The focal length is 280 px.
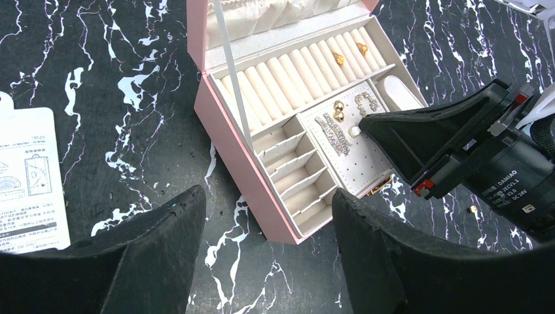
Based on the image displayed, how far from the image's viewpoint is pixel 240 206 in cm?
31.3

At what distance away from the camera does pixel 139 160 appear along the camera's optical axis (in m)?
0.286

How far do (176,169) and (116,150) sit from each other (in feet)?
0.196

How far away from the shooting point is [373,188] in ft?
0.923

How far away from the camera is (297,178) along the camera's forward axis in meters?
0.292

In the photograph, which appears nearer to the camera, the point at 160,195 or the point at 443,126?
the point at 443,126

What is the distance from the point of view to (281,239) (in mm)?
272

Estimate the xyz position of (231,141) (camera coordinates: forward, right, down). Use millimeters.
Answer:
(262, -38, -17)

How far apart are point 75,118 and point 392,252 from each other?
307mm

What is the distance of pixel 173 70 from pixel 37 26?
0.133m

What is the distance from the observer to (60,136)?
26.6 centimetres

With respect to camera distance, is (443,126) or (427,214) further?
(427,214)

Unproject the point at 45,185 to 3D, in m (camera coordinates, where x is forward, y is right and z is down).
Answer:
(0.248, -0.201, 0.023)

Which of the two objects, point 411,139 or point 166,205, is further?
point 411,139

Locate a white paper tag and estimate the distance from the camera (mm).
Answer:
(29,183), 244 mm

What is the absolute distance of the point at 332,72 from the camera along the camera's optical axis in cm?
31.6

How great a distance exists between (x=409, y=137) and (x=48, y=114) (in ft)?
1.100

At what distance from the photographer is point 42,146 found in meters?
0.253
